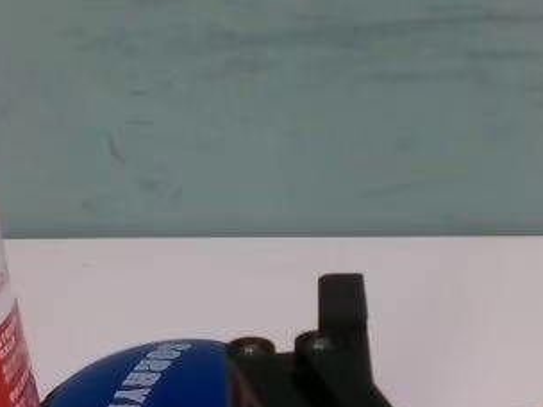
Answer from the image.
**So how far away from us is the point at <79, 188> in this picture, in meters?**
0.567 m

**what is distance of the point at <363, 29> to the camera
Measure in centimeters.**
48.7 cm

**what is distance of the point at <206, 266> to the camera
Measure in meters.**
0.484 m

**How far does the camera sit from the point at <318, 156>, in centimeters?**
51.8 cm

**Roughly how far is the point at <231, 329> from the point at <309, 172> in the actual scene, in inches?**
4.7 in

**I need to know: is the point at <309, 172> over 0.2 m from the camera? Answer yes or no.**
Yes

